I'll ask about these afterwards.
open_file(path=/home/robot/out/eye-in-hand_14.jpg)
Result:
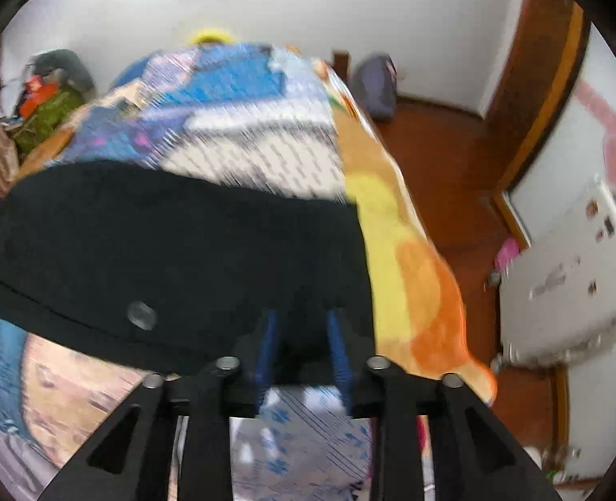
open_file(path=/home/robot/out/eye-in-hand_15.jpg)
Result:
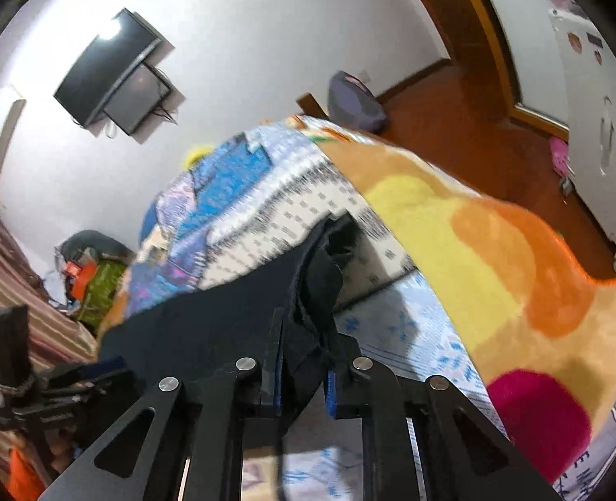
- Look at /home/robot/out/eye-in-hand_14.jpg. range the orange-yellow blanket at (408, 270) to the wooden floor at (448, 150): 142 cm
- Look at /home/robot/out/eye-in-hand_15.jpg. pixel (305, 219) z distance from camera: 29 cm
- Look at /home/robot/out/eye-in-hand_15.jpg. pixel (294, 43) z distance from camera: 116 cm
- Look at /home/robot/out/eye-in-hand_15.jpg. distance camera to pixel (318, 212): 29 cm
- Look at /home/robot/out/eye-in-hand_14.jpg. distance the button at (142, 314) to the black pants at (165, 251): 6 cm
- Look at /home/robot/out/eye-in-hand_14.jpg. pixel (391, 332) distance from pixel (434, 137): 155 cm
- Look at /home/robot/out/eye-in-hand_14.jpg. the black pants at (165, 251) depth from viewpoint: 19 cm
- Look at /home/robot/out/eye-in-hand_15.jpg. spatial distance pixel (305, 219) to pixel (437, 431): 26 cm
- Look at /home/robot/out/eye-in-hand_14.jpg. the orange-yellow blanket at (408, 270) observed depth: 24 cm
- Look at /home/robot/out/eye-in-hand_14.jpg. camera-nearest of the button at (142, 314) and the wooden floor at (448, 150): The button
